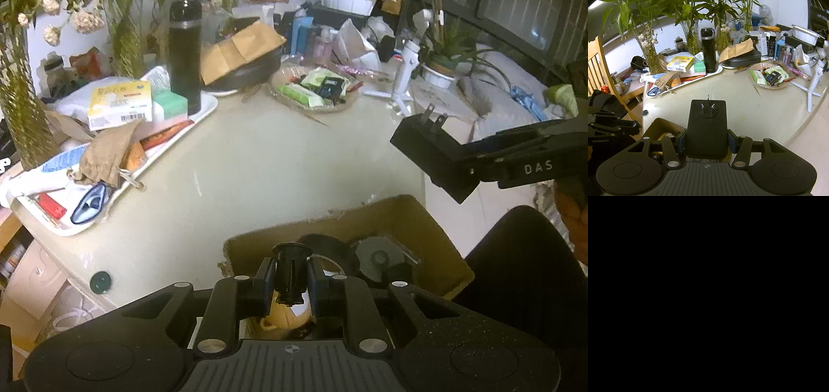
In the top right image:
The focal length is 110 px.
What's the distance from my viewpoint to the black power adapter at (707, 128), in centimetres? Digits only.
13
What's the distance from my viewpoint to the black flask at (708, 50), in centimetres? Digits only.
50
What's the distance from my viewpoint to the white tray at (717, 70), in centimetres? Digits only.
59
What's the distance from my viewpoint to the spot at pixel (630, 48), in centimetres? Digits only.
81
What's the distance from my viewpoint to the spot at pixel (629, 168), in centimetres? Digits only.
4
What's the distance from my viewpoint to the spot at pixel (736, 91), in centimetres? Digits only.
47
